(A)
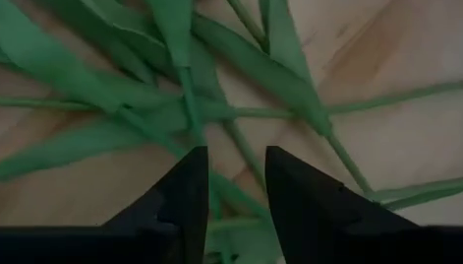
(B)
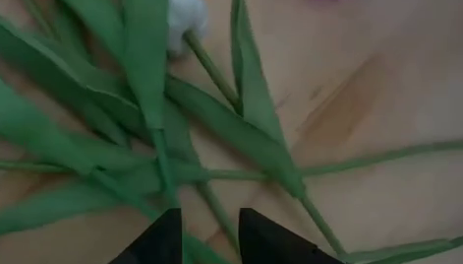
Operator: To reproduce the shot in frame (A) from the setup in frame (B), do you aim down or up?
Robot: down
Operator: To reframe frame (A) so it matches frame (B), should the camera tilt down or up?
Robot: up
